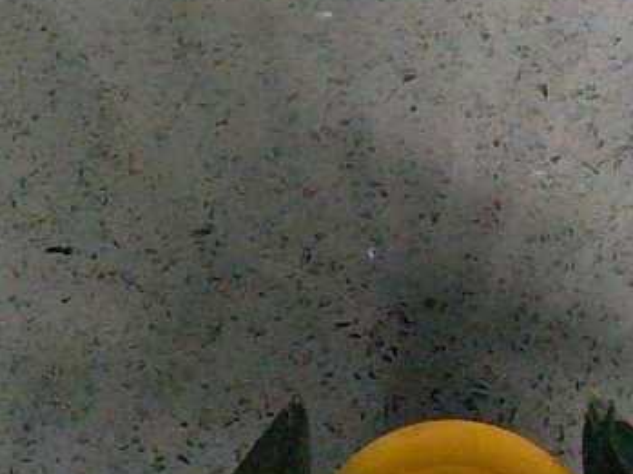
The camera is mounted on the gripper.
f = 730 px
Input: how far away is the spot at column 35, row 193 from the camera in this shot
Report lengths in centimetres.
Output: 19.1 centimetres
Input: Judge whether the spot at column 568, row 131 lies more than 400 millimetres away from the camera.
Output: No
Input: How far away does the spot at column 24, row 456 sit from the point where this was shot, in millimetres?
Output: 160 millimetres
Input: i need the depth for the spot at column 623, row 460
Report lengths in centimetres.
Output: 8.1 centimetres
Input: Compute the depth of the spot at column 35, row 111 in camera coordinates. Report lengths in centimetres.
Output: 20.2 centimetres
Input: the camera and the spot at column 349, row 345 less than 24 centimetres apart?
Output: Yes
